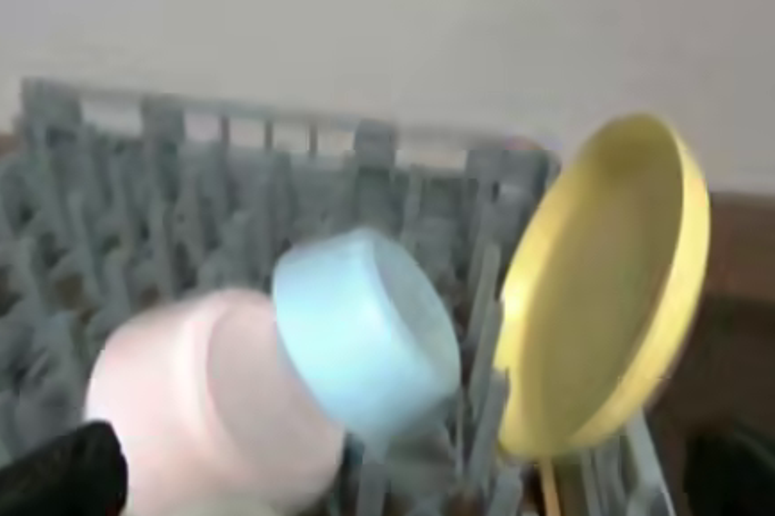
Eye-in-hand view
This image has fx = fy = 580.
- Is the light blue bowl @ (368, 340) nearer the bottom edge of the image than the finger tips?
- no
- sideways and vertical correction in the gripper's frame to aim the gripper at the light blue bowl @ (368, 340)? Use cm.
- left 1.1 centimeters; down 7.9 centimeters
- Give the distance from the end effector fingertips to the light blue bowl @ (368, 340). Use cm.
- 16.2 centimeters
